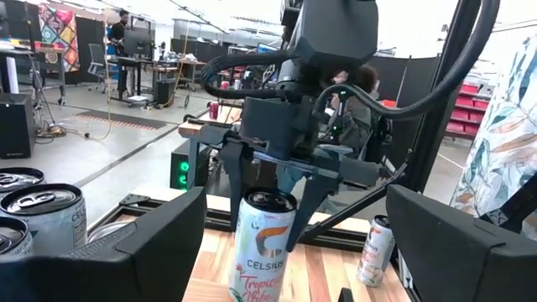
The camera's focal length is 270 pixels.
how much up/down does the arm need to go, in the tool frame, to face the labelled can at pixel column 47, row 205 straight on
You need 2.3 inches down.
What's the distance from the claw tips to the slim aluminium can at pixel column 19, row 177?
Approximately 11.2 inches.
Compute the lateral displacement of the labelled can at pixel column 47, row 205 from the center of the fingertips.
Close to 7.5 inches to the left.
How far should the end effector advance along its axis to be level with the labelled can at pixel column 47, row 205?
Roughly 3.7 inches.
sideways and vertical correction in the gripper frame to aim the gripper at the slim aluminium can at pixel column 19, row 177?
It's 9.7 inches to the left and 2.1 inches down in the gripper's frame.
